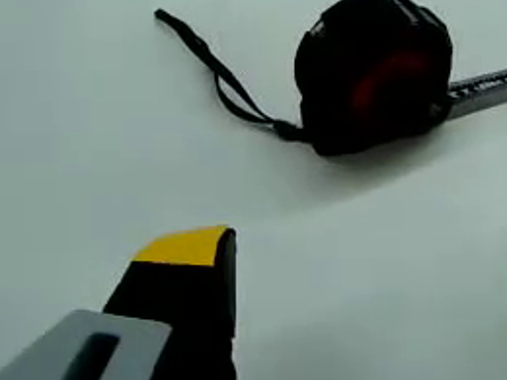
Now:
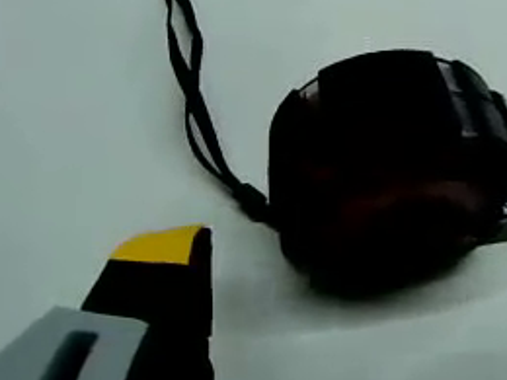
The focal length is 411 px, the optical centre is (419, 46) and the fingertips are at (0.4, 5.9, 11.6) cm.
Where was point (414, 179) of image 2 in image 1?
[394, 53]
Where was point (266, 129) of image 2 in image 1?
[290, 70]
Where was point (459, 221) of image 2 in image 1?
[423, 88]
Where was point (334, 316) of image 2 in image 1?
[349, 189]
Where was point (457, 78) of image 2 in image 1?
[403, 1]
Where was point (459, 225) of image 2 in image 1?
[424, 92]
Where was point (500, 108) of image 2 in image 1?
[432, 14]
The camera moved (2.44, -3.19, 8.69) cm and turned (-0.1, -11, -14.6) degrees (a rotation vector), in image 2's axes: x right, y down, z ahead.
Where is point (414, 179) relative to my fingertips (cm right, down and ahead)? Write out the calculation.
In image 1: (394, 53)
Lens distortion: small
With the camera's turn undone = (394, 53) rotated by (0.1, 11, 14.6) degrees = (472, 56)
Shift in y = 56 - 179 = -123 px
Pixels from centre = 56 - 46 = 10 px
Depth = (focal length · move down - pixels from centre · move ahead) / shift = (411 · (-3.19) - 10 · 8.69) / (-123) = (-1311.09 - 86.9) / (-123) = -1397.99 / (-123) = 11.4 cm
Right of the camera = (x - centre x) · depth / focal length = (414 - 419) · 11.4 / 411 = -0.1 cm
Down from the camera = (y - centre y) · depth / focal length = (179 - 46) · 11.4 / 411 = 3.7 cm
Offset = (right, down, depth) - fingertips = (-0.1, 3.7, 11.4) - (0.4, 5.9, 11.6) = (-0.5, -2.2, -0.2) cm
If I closed now, would that point be between the fingertips? no
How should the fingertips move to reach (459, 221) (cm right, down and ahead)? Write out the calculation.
In image 1: (423, 88)
Lens distortion: too large to triangulate
Depth by eye ≈ 12.7 cm
Right of the camera ≈ 1.3 cm
Down from the camera ≈ 5.8 cm
Offset = (right, down, depth) - fingertips = (1.3, 5.8, 12.7) - (0.4, 5.9, 11.6) = (0.9, -0.1, 1.1) cm
If I closed now, would that point be between the fingertips? maybe
